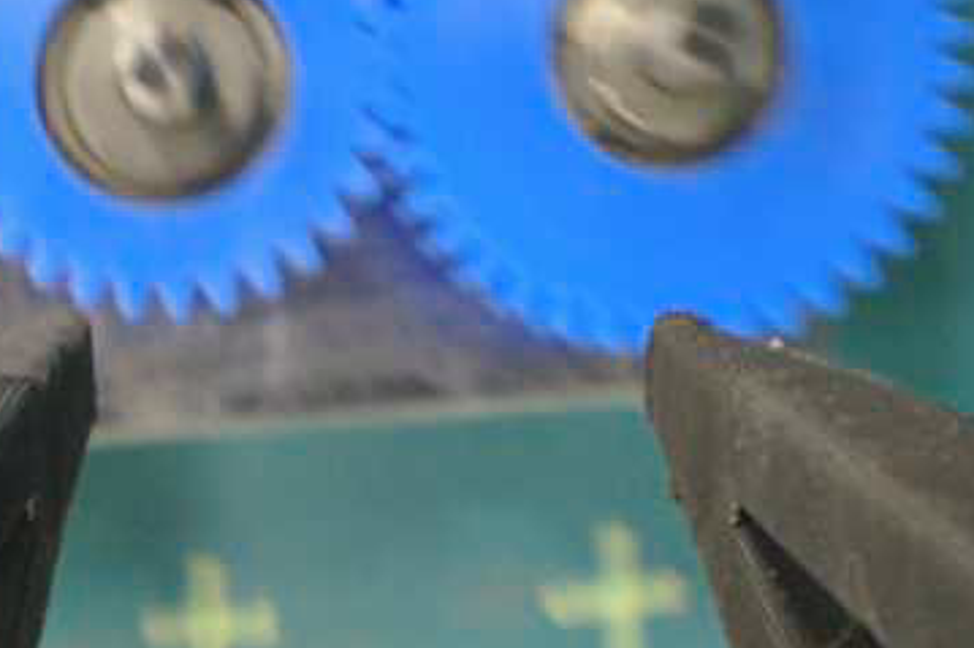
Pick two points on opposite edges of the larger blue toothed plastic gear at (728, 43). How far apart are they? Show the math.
True size ≈ 8.0 cm
Endpoints: (399, 77), (963, 19)
Size in pixels = sqrt((963 - 399)^2 + (77 - 19)^2) = 567 px
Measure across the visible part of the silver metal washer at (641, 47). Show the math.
True size ≈ 3.2 cm
Endpoints: (557, 47), (780, 47)
Size in pixels = 780 - 557 = 223 px
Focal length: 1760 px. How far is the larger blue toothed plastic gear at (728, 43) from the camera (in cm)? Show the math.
Distance = focal length * true size / size in pixels = 1760 * 8.0 / 567 = 24.8 cm
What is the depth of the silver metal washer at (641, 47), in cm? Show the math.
Distance = focal length * true size / size in pixels = 1760 * 3.2 / 223 = 25.3 cm
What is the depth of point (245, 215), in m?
0.237
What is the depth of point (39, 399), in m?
0.135
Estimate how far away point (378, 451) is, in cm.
30.1
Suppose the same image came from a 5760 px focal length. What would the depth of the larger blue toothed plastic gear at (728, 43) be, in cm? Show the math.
Distance = focal length * true size / size in pixels = 5760 * 8.0 / 567 = 81.3 cm
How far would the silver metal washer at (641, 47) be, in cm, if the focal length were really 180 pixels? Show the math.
Distance = focal length * true size / size in pixels = 180 * 3.2 / 223 = 2.6 cm
